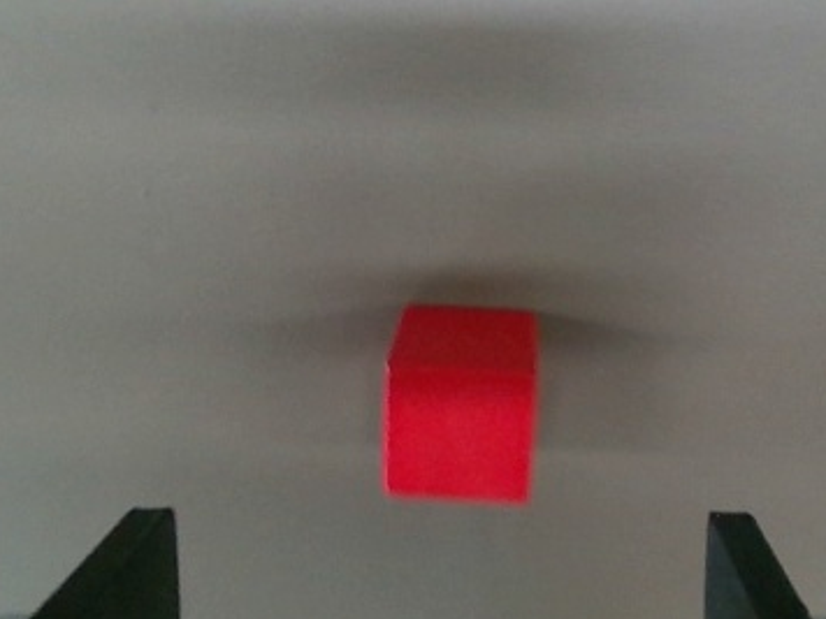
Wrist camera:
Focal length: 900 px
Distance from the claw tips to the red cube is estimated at 12.2 centimeters.
